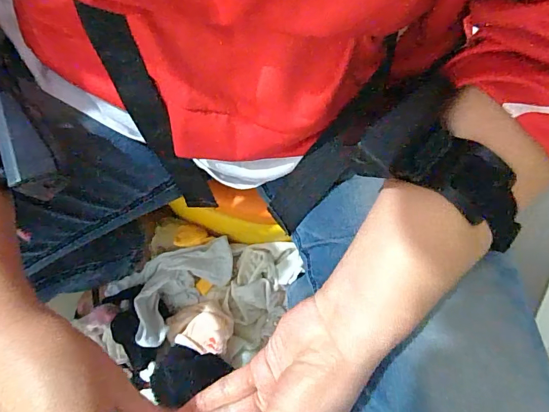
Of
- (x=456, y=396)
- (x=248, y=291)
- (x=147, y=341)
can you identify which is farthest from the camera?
(x=248, y=291)

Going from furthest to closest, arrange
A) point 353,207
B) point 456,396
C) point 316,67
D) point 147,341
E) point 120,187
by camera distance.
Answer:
point 147,341 → point 120,187 → point 353,207 → point 316,67 → point 456,396

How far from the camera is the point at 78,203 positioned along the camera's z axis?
334mm

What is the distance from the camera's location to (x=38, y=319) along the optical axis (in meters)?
0.23

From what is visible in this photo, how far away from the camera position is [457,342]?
8.97 inches

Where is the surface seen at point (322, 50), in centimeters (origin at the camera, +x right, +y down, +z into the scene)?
(3.0, -9.6, 24.9)

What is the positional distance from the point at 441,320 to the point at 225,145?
0.607 feet

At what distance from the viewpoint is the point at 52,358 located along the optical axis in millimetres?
217

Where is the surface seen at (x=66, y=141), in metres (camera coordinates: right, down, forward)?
(-0.161, -0.050, 0.314)

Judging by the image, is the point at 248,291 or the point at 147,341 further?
the point at 248,291

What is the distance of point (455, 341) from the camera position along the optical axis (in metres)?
0.23

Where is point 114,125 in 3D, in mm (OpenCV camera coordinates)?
(-127, -64, 323)

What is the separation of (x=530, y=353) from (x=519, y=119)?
5.24 inches

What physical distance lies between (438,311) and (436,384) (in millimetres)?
41

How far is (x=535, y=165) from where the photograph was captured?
0.22 metres

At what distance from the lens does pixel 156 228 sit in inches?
21.53

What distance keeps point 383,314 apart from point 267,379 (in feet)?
0.31

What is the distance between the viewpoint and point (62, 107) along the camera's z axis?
1.032 feet

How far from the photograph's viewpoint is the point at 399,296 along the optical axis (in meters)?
0.22

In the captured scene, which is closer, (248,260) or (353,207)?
(353,207)

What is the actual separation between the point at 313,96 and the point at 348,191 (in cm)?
7.8

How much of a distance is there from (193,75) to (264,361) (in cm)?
19.2

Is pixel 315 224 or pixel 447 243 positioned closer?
pixel 447 243
